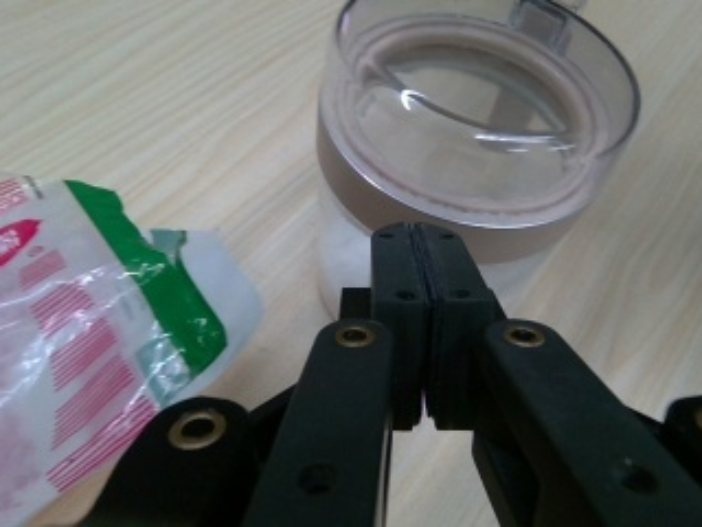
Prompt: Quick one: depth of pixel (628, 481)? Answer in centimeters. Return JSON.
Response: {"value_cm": 4.9}

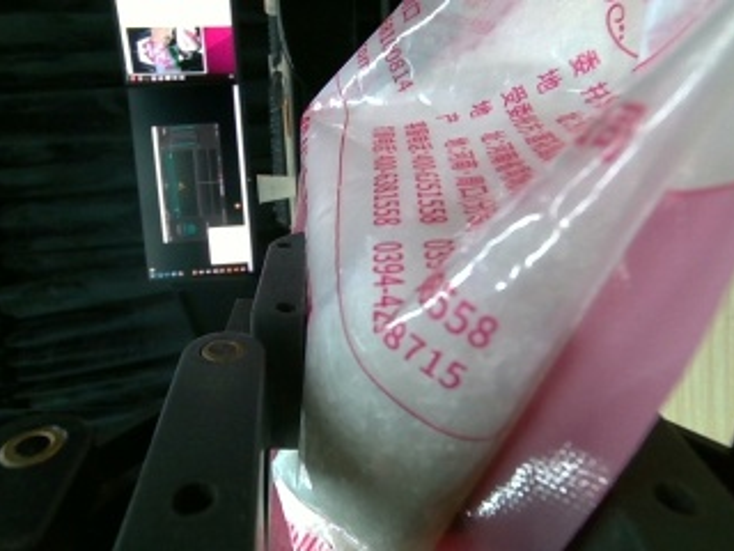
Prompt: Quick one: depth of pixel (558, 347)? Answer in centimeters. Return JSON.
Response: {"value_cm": 6.4}

